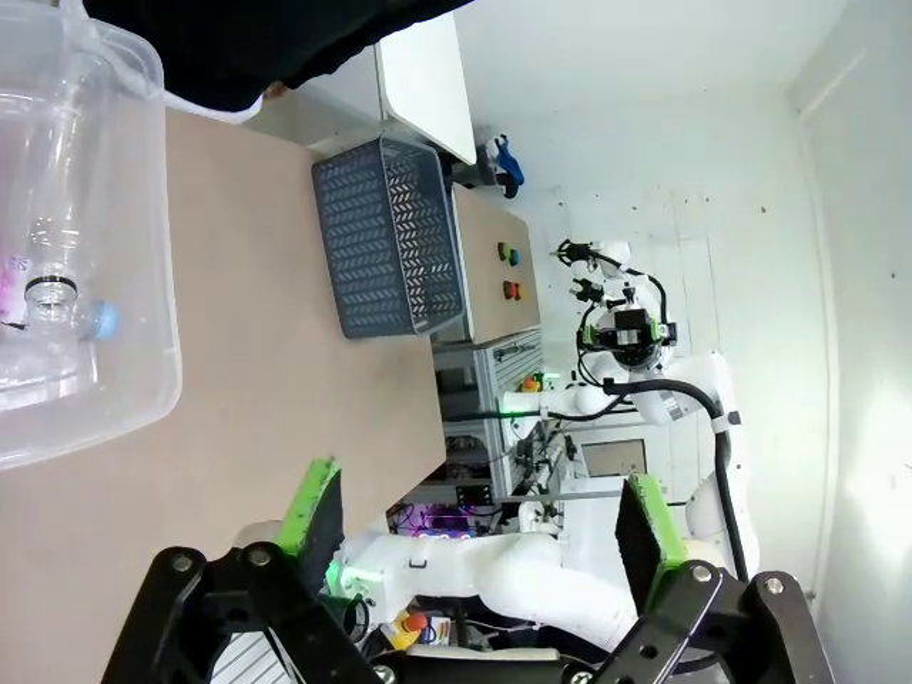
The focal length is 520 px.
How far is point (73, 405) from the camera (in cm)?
36.7
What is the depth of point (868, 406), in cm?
229.8
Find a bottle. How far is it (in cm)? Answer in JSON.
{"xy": [49, 294], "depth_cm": 35.1}
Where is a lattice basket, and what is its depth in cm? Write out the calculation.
Location: (384, 234)
Edge pixels: (373, 140), (405, 334)
Span in pixels = sqrt((405 - 373)^2 + (334 - 140)^2) = 197 px
Physical span: about 28.4 cm
Distance from the camera = focal length * physical span / span in pixels = 520 * 28.4 / 197 = 75.0 cm
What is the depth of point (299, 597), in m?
0.090
